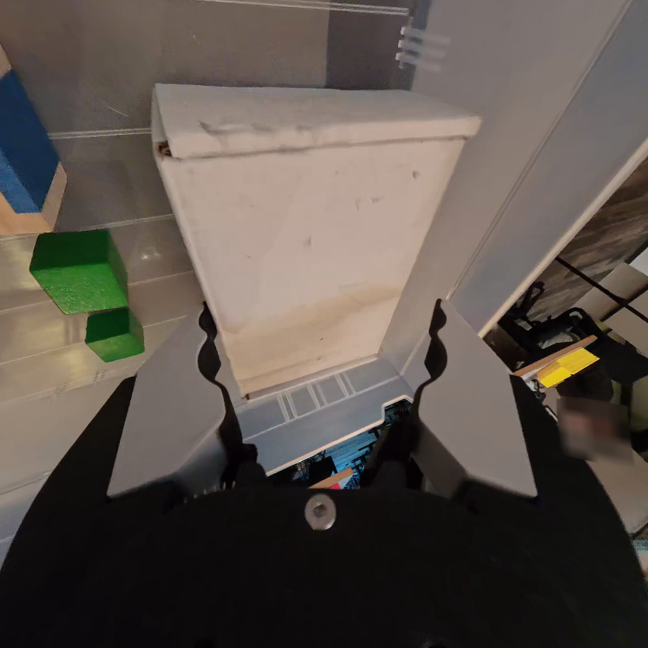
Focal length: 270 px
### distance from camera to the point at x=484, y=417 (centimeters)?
7.2 cm.

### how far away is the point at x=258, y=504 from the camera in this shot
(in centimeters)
5.0 cm.

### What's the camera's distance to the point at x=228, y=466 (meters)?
0.074 m.

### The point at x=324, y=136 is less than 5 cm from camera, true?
No.

